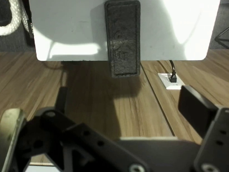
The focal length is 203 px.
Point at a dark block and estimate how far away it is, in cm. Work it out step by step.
Pixel: (124, 13)
Endpoints: (107, 38), (139, 37)
Size in pixels = sqrt((139 - 107)**2 + (38 - 37)**2) = 32 px
Real size ~ 5.3 cm
Distance from the camera = focal length * real size / size in pixels = 203 * 5.3 / 32 = 33.6 cm
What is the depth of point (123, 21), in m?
0.313
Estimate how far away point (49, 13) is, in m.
0.340
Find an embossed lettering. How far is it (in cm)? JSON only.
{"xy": [122, 55], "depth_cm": 34.2}
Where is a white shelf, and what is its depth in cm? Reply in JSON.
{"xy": [67, 33], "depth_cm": 35.0}
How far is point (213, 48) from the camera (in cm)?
127.3
